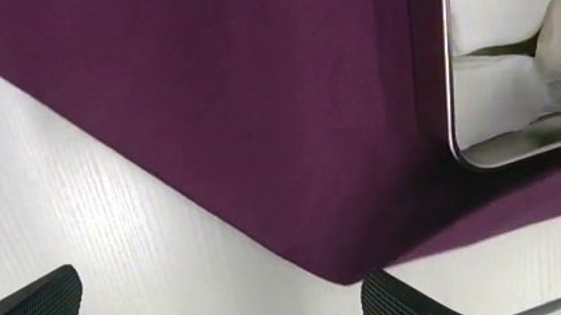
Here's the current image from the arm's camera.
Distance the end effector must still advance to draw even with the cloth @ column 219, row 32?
About 0.182 m
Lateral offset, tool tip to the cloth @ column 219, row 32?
Left: 0.002 m
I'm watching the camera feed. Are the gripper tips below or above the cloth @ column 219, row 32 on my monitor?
Below
